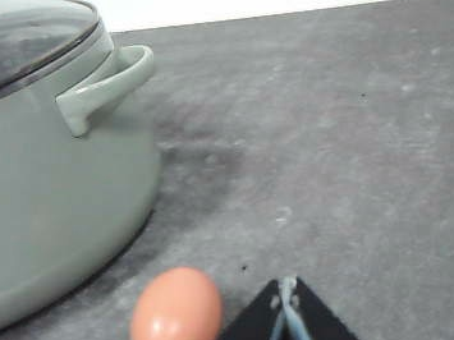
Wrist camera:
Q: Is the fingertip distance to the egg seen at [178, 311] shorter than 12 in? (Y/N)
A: Y
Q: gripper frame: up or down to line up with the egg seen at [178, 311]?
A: down
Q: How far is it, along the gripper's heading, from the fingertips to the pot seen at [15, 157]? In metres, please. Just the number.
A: 0.161
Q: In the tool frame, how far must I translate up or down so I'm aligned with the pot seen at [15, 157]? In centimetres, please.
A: 2.1 down
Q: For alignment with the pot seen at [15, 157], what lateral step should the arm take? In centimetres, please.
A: 13.5 to the left
